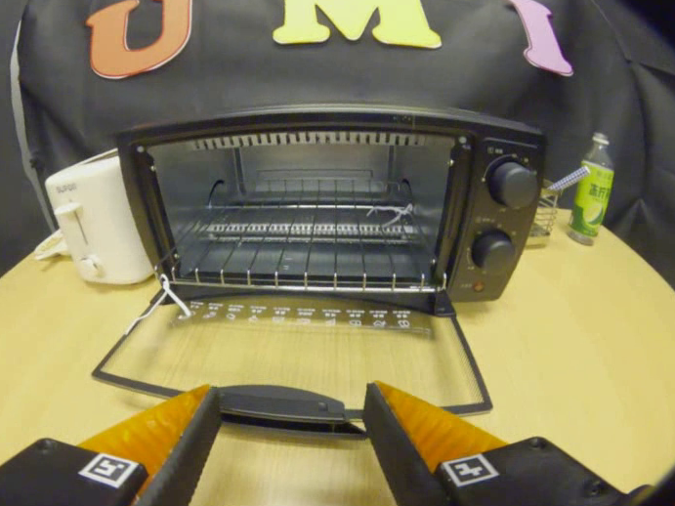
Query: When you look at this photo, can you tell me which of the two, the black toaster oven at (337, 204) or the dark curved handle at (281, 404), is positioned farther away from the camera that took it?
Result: The black toaster oven
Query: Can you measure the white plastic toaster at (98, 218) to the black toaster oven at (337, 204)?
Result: 28 cm
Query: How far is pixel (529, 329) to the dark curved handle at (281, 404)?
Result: 24 cm
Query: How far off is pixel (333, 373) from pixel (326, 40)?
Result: 64 cm
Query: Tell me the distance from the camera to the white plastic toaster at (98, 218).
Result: 25 cm
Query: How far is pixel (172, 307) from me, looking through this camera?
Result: 28 cm
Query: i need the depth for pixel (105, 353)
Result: 22 cm
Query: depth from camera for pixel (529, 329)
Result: 25 cm
